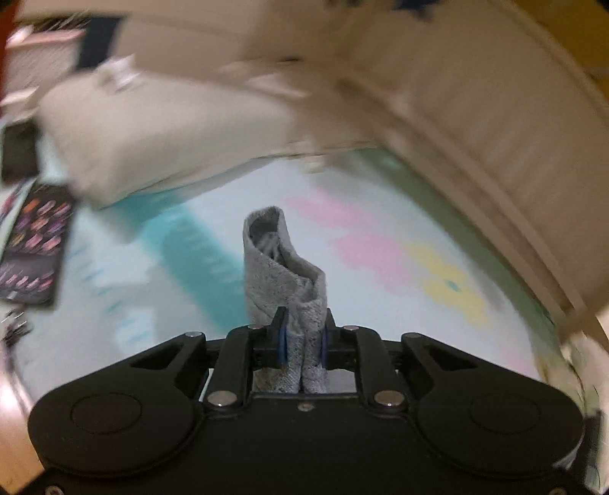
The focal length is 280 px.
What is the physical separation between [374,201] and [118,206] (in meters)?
0.703

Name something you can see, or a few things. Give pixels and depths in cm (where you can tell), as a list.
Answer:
- grey pants [284, 267]
- dark phone [32, 243]
- cream pillow [152, 129]: 31.5 cm
- pale slatted rail [495, 145]: 107.6 cm
- bed [182, 289]: 30.3 cm

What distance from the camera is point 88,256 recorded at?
25.0 cm

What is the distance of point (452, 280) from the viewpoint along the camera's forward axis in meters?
0.809

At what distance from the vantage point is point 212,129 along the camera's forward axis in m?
0.419

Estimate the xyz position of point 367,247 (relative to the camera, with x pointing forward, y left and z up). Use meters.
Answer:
(0.640, -0.137, 0.008)

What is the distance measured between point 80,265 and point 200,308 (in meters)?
0.149

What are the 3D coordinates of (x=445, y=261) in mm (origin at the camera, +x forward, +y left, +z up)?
(873, -459, -35)

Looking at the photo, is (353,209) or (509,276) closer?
(353,209)

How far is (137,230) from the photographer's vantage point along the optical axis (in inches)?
12.36

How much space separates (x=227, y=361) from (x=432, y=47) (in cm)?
149.1

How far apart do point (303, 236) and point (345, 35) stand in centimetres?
113.8

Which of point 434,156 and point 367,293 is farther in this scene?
point 434,156

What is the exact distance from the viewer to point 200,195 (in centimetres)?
43.1

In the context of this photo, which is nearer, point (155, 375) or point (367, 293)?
point (155, 375)

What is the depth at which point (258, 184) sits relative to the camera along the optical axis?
558 millimetres

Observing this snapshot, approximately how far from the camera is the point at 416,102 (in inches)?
45.95

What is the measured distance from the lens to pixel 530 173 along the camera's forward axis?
3.400 ft
